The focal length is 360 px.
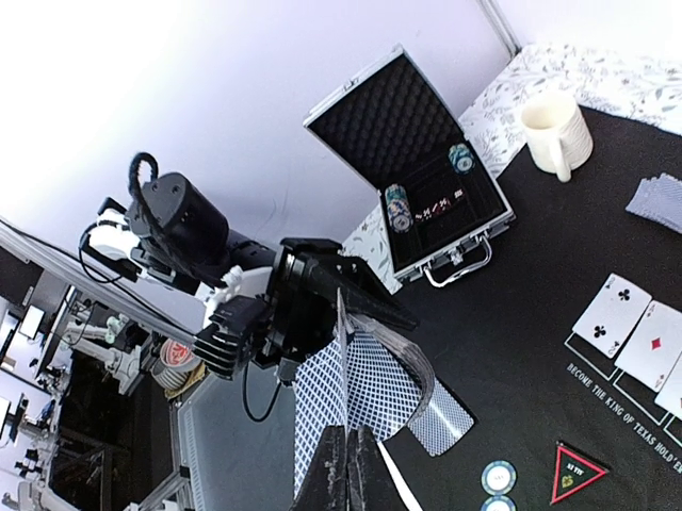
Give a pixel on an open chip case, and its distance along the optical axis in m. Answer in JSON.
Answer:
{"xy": [421, 181], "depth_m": 0.641}

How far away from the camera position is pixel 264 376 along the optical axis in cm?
68.2

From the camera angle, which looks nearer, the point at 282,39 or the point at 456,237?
the point at 456,237

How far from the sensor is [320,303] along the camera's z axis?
10.02 inches

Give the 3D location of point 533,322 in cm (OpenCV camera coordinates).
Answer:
(22.9, 8.2, 39.0)

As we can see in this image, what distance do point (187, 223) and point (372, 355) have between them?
152 mm

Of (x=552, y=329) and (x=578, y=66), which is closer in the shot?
(x=552, y=329)

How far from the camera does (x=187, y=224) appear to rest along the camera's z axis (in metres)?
0.235

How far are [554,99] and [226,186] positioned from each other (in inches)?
22.91

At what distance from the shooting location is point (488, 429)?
1.173ft

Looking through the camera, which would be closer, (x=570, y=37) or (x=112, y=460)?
(x=570, y=37)

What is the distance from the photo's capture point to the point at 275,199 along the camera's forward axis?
70.9 cm

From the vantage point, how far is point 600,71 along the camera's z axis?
485 mm

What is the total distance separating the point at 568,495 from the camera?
0.254m

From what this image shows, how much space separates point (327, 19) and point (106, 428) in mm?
3963

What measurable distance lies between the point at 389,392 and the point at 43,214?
693 millimetres

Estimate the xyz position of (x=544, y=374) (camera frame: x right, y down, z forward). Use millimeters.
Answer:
(225, 135, 348)

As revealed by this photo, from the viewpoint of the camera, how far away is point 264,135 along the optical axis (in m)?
0.638
